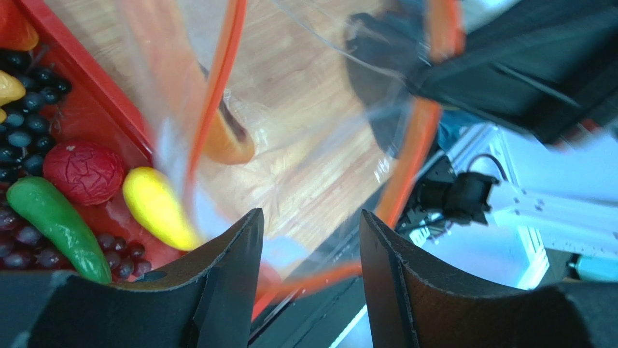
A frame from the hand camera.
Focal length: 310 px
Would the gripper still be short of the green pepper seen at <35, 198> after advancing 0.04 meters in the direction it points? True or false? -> true
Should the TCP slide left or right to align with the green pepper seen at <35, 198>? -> left
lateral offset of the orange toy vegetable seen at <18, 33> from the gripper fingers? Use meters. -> left: 0.252 meters
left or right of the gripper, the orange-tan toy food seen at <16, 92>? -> left
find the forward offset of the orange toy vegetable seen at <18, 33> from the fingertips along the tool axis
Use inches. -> approximately 7.1 inches
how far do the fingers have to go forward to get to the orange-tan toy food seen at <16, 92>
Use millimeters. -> approximately 131 millimeters
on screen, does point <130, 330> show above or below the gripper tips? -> below
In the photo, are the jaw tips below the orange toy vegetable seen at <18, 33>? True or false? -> true
